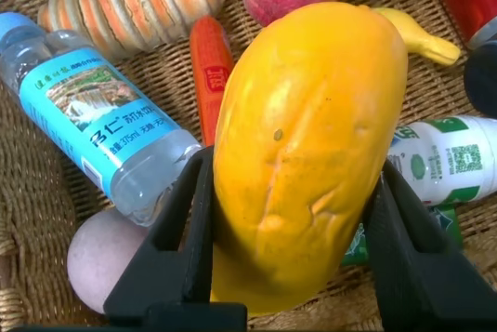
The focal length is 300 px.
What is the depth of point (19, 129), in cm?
20.4
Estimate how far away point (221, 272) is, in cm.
12.0
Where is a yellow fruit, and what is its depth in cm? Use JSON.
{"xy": [316, 86], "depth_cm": 8.4}
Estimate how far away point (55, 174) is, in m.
0.218
